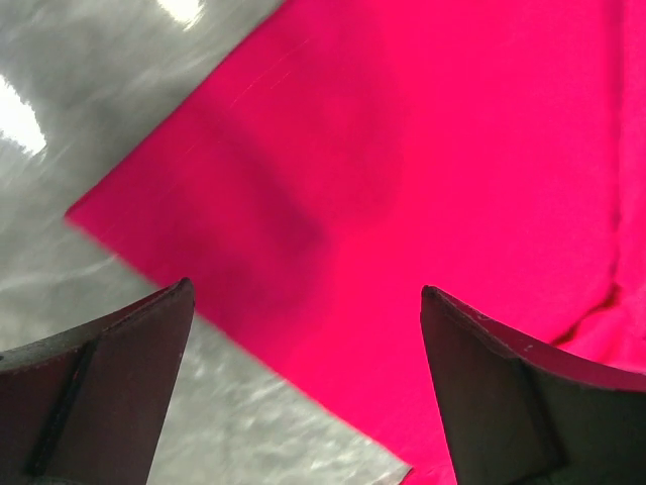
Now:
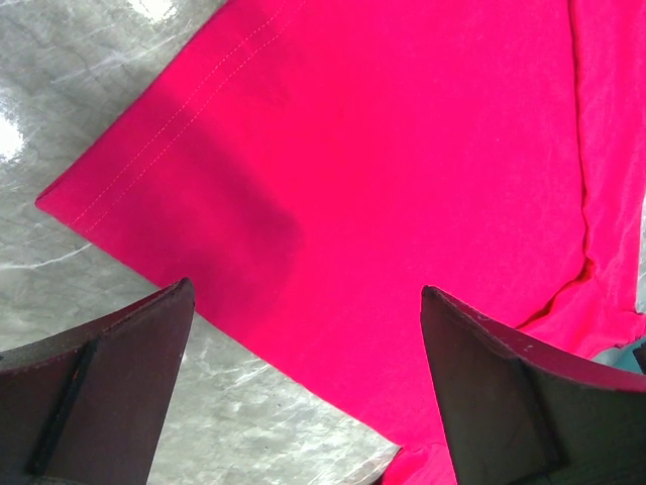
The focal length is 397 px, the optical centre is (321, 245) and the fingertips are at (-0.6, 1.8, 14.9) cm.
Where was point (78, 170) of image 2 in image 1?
[108, 184]
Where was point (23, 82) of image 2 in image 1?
[58, 99]
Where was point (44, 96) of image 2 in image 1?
[78, 114]
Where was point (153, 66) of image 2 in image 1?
[188, 82]
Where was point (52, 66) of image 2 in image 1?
[88, 84]
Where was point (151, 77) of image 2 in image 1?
[185, 93]
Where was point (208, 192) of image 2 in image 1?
[235, 206]
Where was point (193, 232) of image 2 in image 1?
[217, 246]
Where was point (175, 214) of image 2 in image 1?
[200, 228]
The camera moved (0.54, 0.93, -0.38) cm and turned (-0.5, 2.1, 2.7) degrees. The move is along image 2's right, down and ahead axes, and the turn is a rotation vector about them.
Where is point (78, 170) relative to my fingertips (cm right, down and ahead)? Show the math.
Same point in image 1: (108, 184)
Lens distortion: small
Without the rotation = (108, 184) rotated by (0.5, -2.1, -2.7) degrees = (86, 190)
Shift in y = 190 - 170 = 20 px
Pixels from centre = 190 - 245 = -55 px
Depth = (focal length × move down - pixels from centre × move ahead) / shift = (397 × 0.93 - (-55) × (-0.38)) / 20 = (369.21 - 20.9) / 20 = 348.31 / 20 = 17.4 cm
Right of the camera ≈ -10.8 cm
Down from the camera ≈ -3.3 cm
From the fingertips = (right, down, depth) - fingertips = (-10.8, -3.3, 17.4) - (-0.6, 1.8, 14.9) = (-10.2, -5.1, 2.5) cm
Between the fingers? no
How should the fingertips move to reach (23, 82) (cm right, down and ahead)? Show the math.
Same point in image 1: (58, 99)
Lens distortion: small
Without the rotation = (58, 99) rotated by (0.5, -2.1, -2.7) degrees = (29, 104)
Shift in y = 104 - 82 = 22 px
Pixels from centre = 104 - 245 = -141 px
Depth = (focal length × move down - pixels from centre × move ahead) / shift = (397 × 0.93 - (-141) × (-0.38)) / 22 = (369.21 - 53.58) / 22 = 315.63 / 22 = 14.3 cm
Right of the camera ≈ -10.9 cm
Down from the camera ≈ -5.9 cm
From the fingertips = (right, down, depth) - fingertips = (-10.9, -5.9, 14.3) - (-0.6, 1.8, 14.9) = (-10.3, -7.7, -0.6) cm
Between the fingers? no
